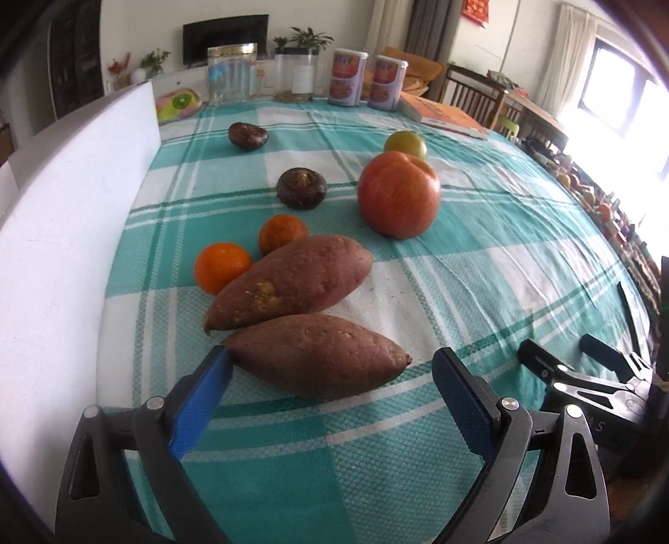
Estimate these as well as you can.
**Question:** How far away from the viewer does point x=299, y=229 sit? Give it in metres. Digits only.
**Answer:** 0.152

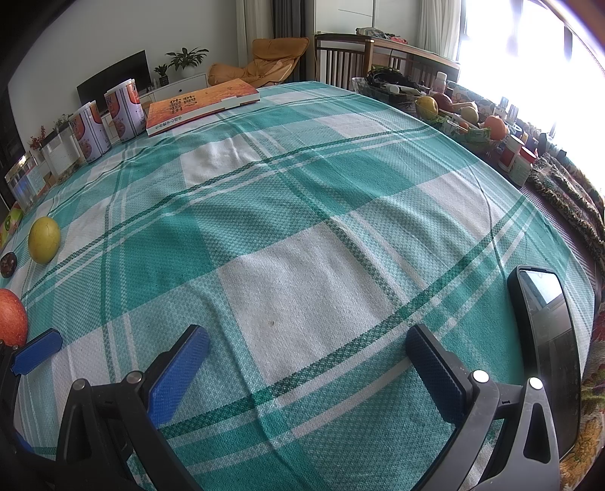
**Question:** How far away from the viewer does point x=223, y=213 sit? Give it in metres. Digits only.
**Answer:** 0.161

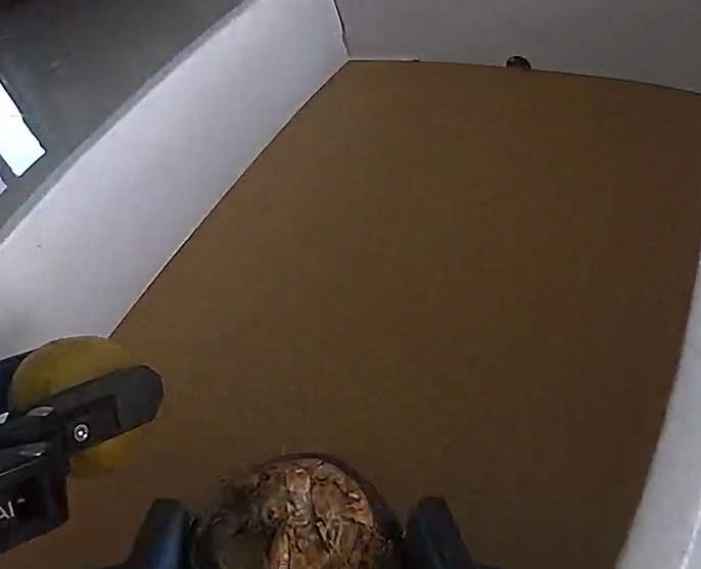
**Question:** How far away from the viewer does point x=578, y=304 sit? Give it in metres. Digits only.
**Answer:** 0.267

